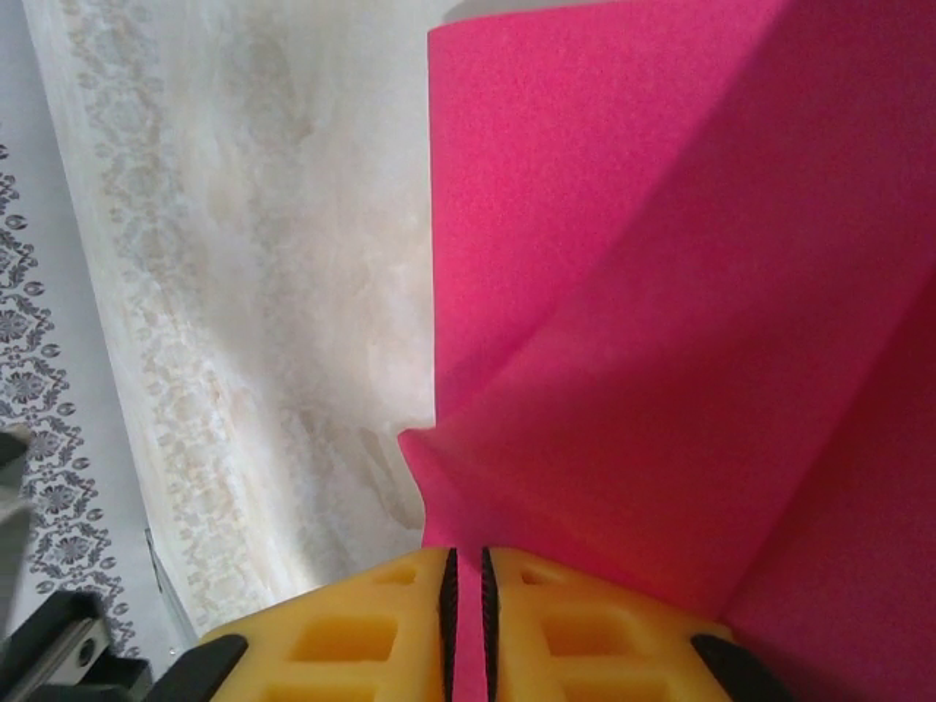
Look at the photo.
Seen from the hand camera, aiming at the paper at pixel (658,293) calls for a shift up.
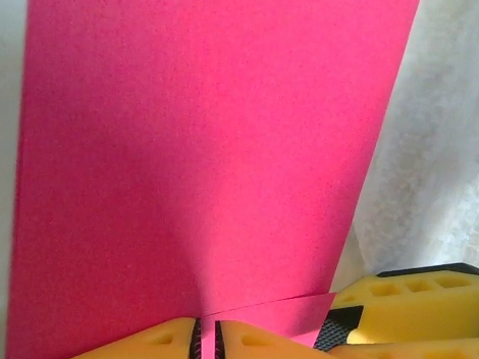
Seen from the hand camera, aiming at the paper at pixel (212,127) calls for a shift up.
